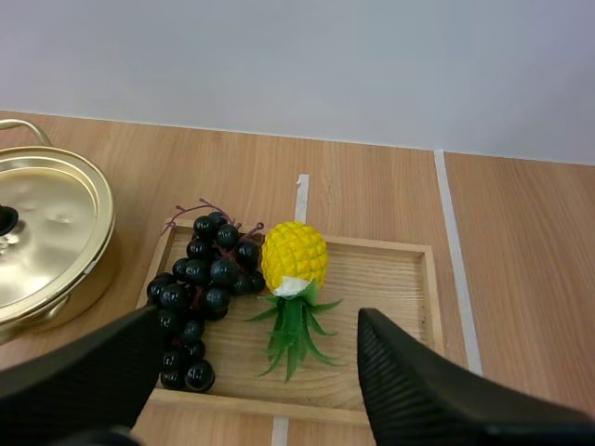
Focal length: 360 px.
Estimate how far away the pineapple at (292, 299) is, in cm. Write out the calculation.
Real size ≈ 10.7 cm
Edge pixels: (275, 227), (305, 354)
Size in the image = √((305 − 275)² + (354 − 227)²) = 130 px
Depth = focal length × real size ÷ size in the image = 360 × 10.7 ÷ 130 = 29.6 cm
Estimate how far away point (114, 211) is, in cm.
30.1
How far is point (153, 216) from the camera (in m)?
0.38
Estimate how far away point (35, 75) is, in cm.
40.3
